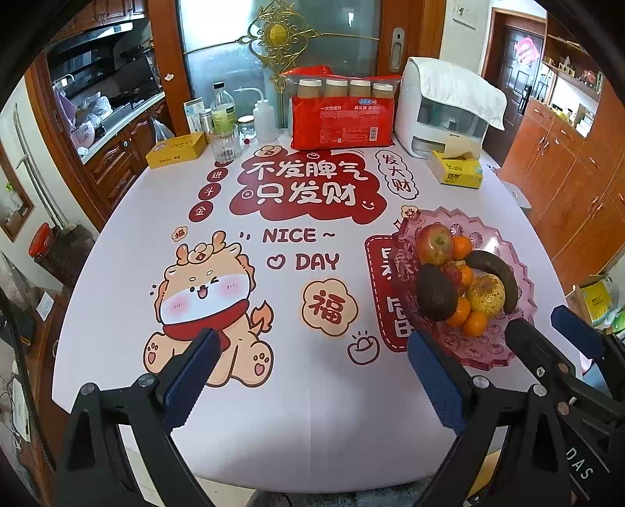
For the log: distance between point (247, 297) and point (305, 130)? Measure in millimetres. 436 millimetres
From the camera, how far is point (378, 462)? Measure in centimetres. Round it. 21 centimetres
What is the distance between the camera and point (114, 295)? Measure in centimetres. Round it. 34 centimetres
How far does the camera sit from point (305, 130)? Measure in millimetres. 534 millimetres
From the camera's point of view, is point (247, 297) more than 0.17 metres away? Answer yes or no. Yes
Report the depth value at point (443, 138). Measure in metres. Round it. 0.50 metres
